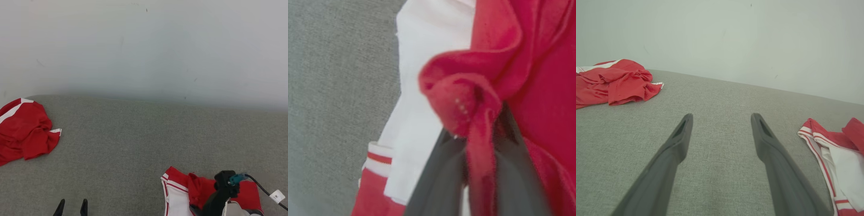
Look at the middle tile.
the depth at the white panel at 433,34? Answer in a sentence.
The camera is 142 millimeters from the white panel at 433,34.
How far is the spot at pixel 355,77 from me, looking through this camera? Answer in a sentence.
The camera is 203 millimeters from the spot at pixel 355,77.
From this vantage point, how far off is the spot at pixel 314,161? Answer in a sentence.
It's roughly 220 millimeters from the lens.
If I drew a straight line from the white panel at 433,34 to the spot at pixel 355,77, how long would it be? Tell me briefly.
roughly 80 millimeters
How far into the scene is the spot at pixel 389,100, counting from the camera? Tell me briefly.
Approximately 185 millimeters.
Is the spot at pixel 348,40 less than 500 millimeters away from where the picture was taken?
yes
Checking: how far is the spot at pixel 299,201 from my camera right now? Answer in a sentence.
I'd estimate 229 millimeters.
